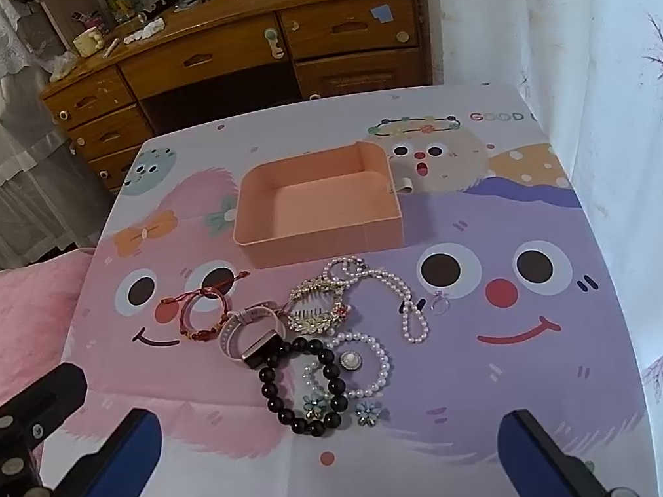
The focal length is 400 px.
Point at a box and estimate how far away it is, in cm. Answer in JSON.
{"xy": [329, 203], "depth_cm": 47.3}
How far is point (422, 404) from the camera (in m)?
0.33
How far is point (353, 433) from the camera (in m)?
0.33
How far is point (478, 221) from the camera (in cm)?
41.9
